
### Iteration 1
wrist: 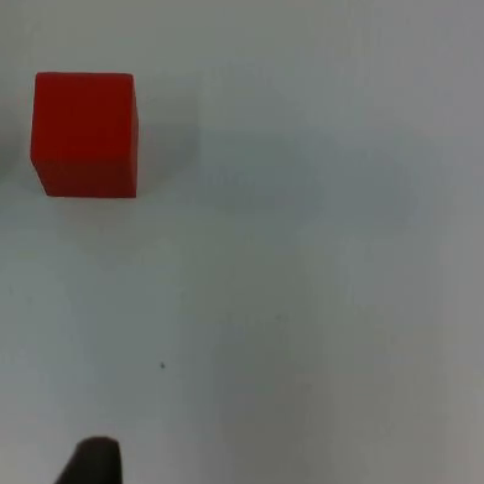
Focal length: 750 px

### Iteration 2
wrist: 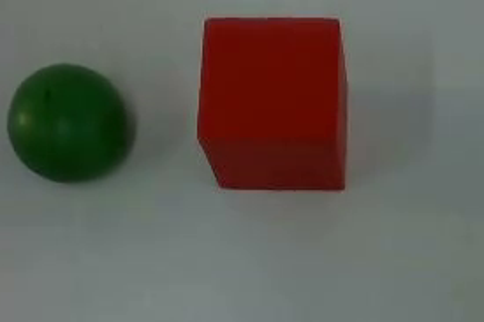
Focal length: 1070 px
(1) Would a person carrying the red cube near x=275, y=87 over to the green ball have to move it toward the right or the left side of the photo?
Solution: left
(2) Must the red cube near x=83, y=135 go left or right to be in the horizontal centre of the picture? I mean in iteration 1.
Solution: right
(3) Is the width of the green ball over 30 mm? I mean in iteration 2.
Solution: yes
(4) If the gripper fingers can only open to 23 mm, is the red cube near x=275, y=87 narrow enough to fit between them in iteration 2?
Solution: no
